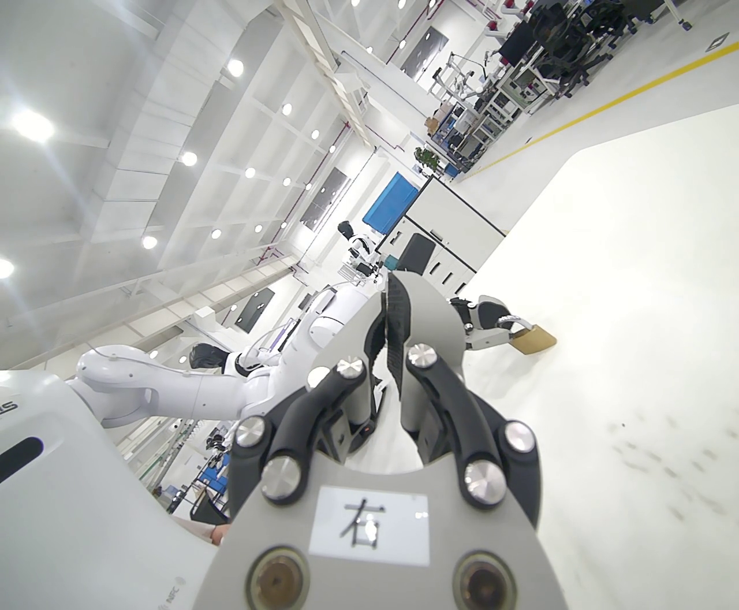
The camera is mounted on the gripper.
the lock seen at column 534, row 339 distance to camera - 301 millimetres
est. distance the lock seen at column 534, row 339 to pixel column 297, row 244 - 5656 millimetres
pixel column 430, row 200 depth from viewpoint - 1587 millimetres
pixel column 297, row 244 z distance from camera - 5601 millimetres
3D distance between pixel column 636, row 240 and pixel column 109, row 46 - 3264 millimetres
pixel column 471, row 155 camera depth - 4656 millimetres
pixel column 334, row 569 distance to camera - 43 millimetres
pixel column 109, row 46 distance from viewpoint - 1831 millimetres
